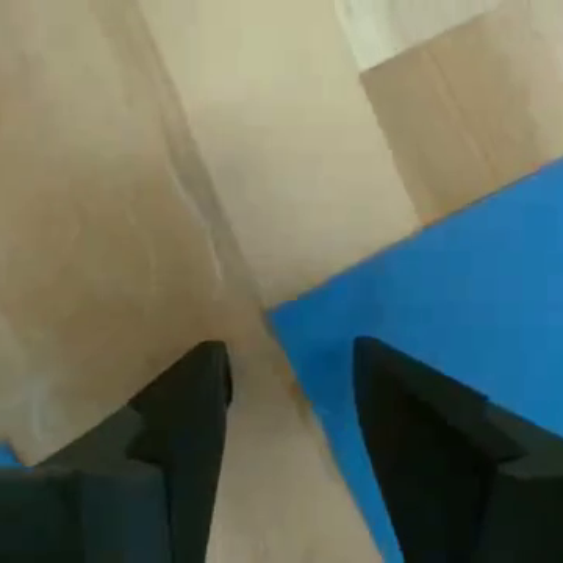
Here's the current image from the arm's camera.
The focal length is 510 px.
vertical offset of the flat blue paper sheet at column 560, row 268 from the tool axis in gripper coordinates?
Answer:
2.1 centimetres up
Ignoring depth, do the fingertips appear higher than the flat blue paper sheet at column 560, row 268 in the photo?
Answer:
no
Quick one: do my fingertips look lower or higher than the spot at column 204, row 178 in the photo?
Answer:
lower
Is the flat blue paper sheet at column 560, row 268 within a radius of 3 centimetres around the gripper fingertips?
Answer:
no
